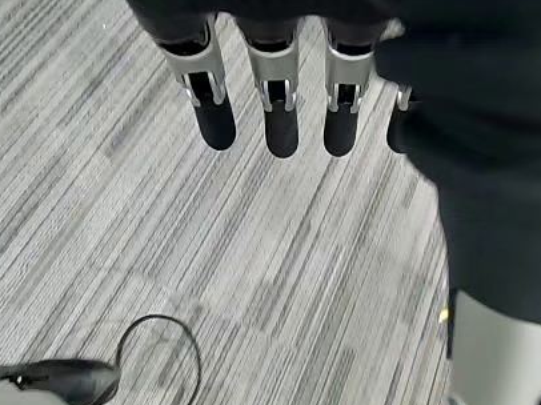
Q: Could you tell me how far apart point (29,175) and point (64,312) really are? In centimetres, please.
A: They're about 18.8 cm apart.
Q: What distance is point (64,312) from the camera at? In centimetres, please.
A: About 59.0 cm from the camera.
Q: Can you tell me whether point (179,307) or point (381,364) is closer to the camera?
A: Point (179,307) is in front.
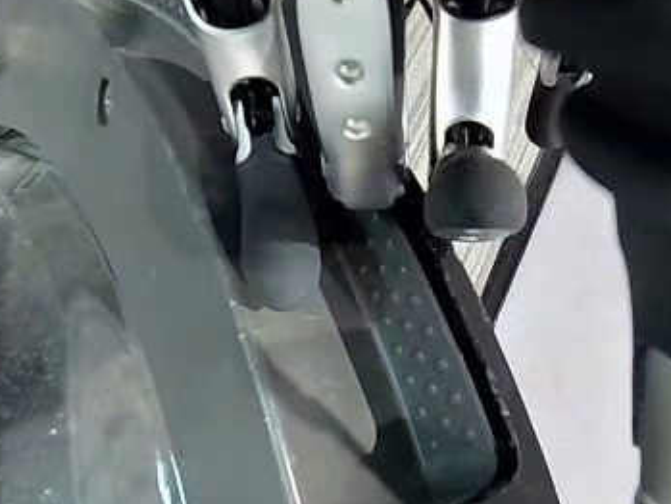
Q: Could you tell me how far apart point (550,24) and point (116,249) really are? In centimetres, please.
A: They're about 13.6 cm apart.
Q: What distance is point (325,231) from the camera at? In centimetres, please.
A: About 12.9 cm from the camera.
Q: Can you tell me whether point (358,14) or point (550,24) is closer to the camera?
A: Point (550,24) is in front.
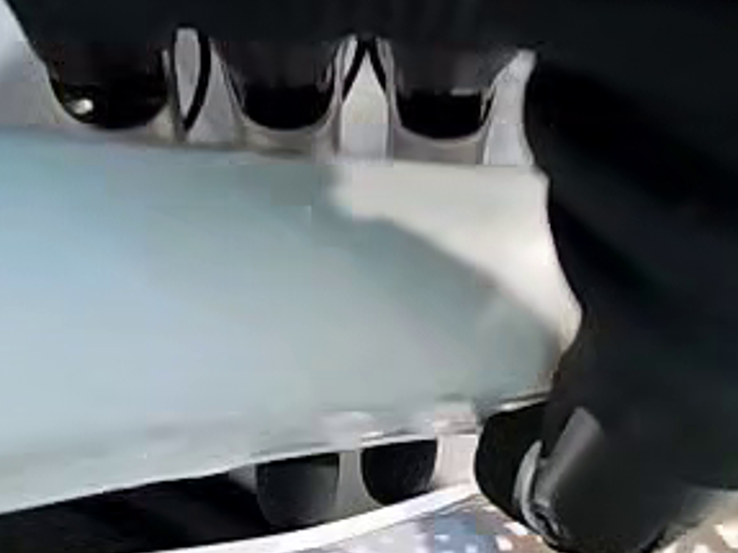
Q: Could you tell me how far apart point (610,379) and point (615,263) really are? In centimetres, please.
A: They're about 1.7 cm apart.
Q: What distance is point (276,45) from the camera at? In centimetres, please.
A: About 9.0 cm from the camera.
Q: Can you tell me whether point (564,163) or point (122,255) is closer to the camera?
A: Point (564,163) is in front.
